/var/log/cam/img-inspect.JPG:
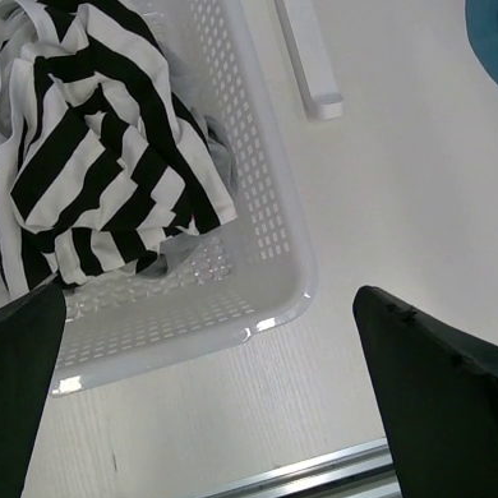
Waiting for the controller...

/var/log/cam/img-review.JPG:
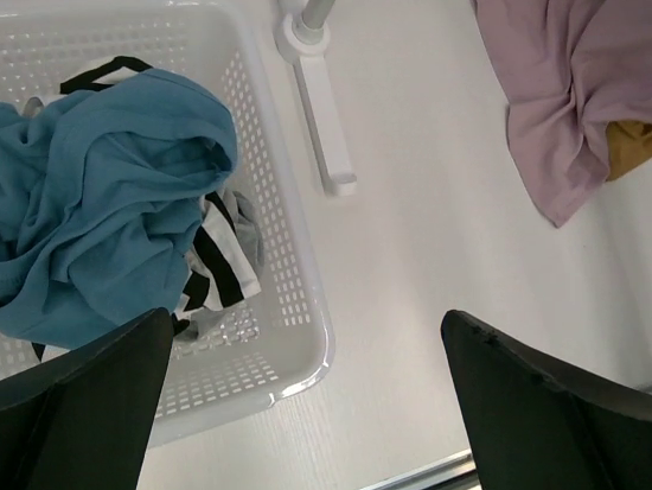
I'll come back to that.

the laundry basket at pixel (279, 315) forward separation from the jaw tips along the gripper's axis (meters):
0.16
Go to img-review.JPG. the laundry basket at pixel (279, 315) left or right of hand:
left
